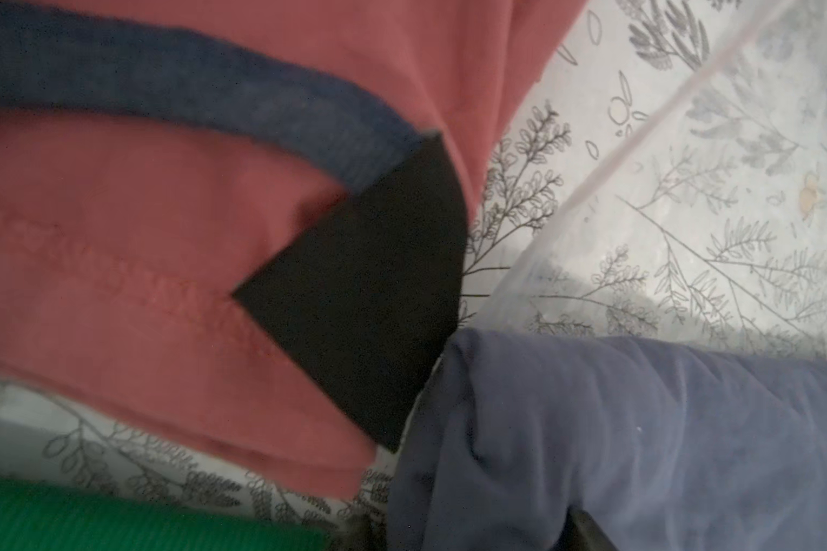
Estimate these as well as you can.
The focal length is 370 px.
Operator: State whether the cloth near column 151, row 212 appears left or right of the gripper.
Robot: Left, as far as I can tell.
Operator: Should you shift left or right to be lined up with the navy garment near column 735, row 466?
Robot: Right for the navy garment near column 735, row 466.
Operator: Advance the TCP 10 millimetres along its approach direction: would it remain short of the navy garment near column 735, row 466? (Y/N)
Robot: Y
